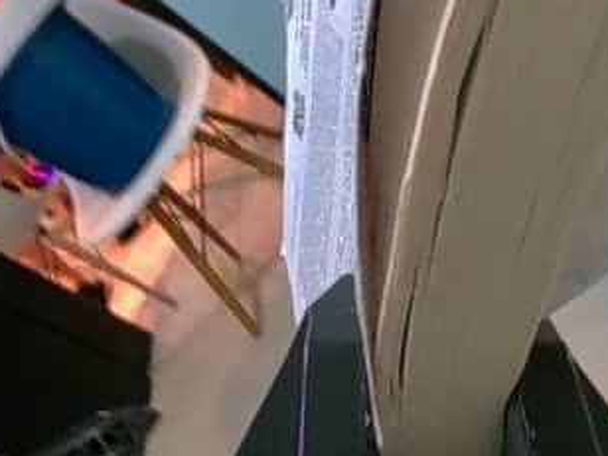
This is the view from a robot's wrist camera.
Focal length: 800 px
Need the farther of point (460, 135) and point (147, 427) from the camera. My answer is point (147, 427).
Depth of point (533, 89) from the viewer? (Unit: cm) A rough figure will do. Around 6 cm.
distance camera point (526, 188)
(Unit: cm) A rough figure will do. It's roughly 6 cm from the lens.
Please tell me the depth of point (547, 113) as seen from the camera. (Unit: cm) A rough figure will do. Roughly 6 cm from the viewpoint.
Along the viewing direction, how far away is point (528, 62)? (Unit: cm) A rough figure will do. I'd estimate 6 cm.
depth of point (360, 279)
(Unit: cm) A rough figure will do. About 7 cm.
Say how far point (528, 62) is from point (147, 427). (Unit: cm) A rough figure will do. approx 39 cm
